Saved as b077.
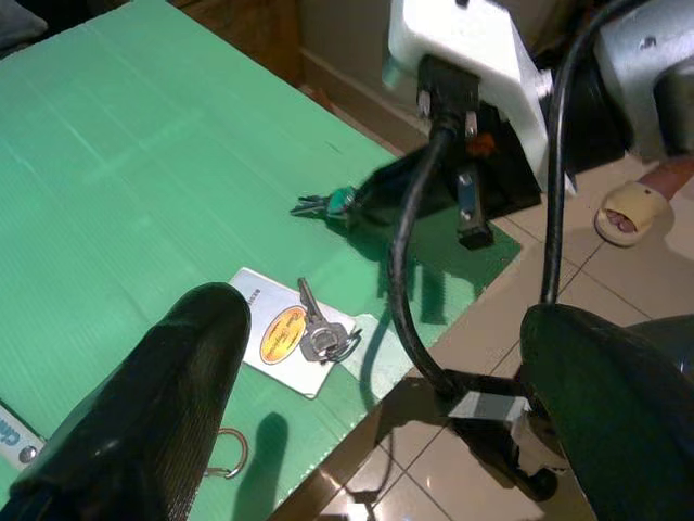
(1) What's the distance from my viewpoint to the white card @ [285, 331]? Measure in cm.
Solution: 25.0
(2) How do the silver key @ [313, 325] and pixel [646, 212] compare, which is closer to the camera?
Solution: silver key @ [313, 325]
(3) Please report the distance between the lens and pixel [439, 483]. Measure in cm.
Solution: 75.1
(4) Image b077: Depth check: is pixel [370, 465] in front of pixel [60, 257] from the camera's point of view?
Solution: No
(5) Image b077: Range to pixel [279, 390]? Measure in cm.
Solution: 23.7
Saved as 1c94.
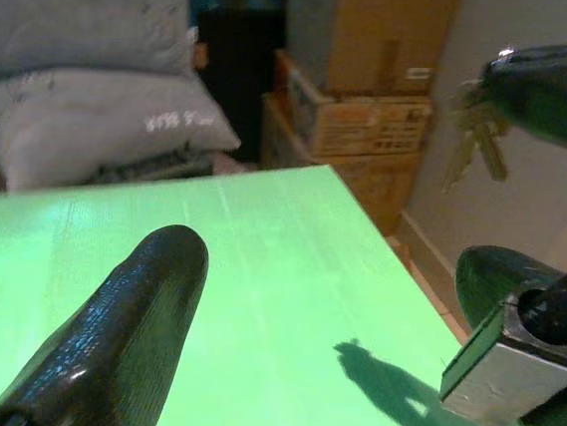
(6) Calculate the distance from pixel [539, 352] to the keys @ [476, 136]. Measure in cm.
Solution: 12.4
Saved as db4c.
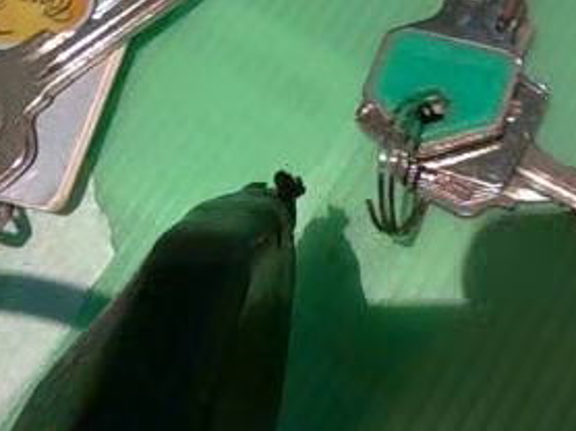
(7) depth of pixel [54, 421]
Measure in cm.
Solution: 6.9
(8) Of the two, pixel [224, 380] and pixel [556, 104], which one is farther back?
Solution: pixel [556, 104]
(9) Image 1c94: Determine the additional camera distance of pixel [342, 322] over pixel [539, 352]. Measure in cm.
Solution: 28.6
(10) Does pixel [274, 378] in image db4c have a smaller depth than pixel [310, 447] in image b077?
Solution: Yes
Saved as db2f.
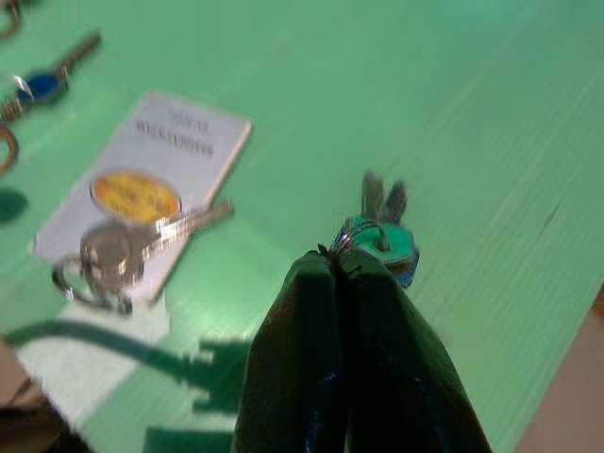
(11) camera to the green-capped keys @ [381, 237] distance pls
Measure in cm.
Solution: 13.3
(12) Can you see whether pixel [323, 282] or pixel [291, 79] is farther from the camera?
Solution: pixel [291, 79]
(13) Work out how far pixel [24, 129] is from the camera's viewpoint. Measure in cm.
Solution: 15.8
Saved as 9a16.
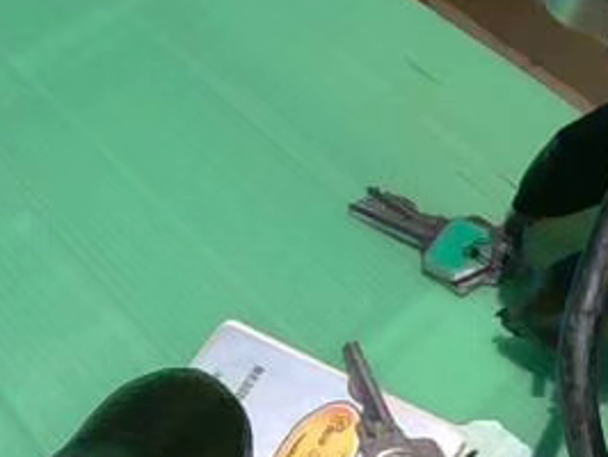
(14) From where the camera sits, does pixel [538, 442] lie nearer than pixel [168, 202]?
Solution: Yes
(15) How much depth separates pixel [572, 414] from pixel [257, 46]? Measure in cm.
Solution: 22.1
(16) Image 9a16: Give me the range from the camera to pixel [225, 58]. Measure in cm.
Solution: 35.3
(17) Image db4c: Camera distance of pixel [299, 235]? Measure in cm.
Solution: 12.6
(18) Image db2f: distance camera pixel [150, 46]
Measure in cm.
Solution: 17.6
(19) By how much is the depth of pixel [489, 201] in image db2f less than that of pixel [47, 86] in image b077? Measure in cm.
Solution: 23.2
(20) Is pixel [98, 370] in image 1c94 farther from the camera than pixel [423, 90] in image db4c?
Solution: No
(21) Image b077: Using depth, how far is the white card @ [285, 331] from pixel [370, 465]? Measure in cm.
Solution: 60.3
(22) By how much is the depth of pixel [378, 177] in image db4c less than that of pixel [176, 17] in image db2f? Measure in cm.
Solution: 5.8
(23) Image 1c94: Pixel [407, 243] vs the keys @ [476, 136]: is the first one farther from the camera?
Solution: Yes
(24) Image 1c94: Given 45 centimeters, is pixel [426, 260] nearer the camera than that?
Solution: No
